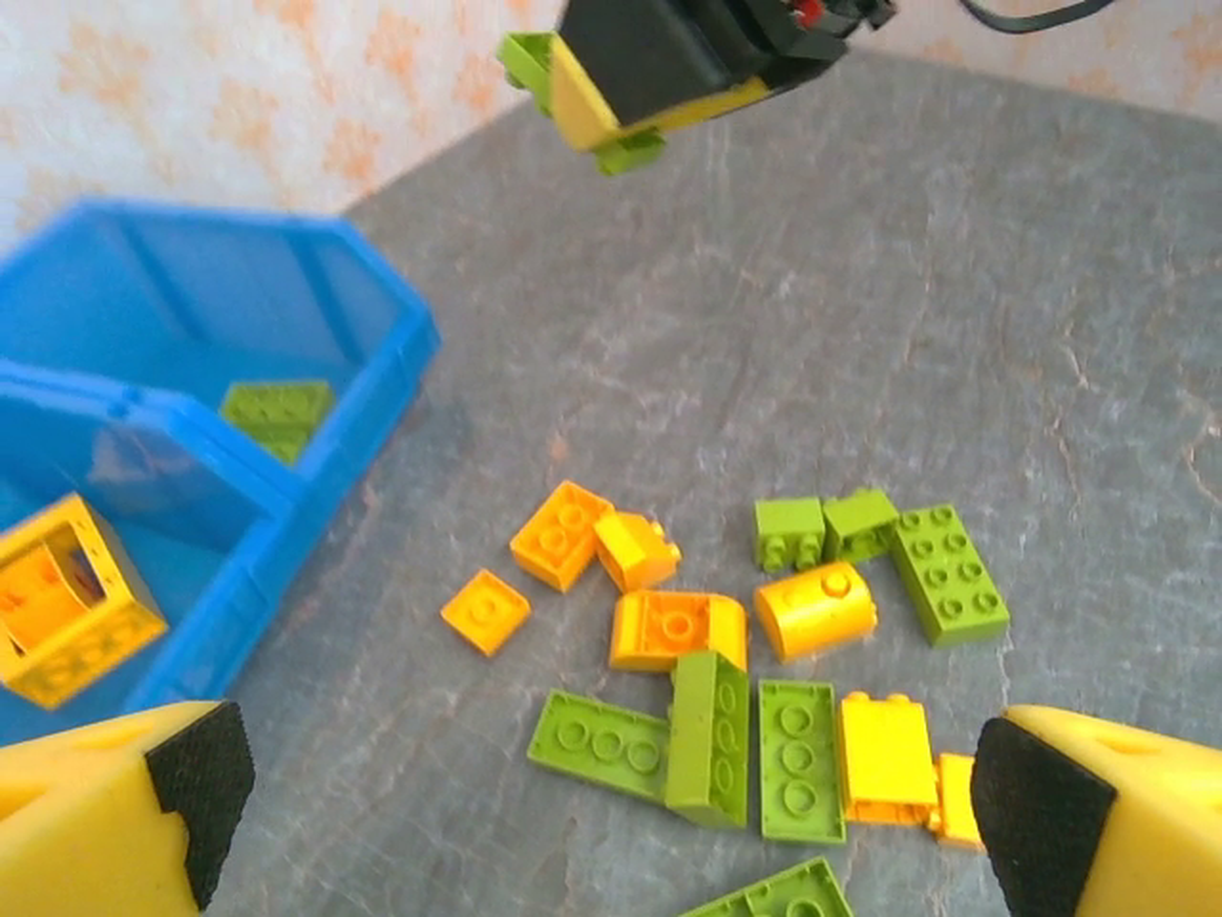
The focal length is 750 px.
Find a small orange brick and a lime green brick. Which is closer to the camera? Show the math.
Small orange brick: pixel (489, 610), depth: about 37.3 cm
Lime green brick: pixel (961, 606), depth: about 33.3 cm
Compare the depths: 33.3 < 37.3
Closer: lime green brick
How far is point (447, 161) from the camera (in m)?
0.683
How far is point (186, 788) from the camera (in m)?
0.081
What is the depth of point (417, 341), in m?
0.455
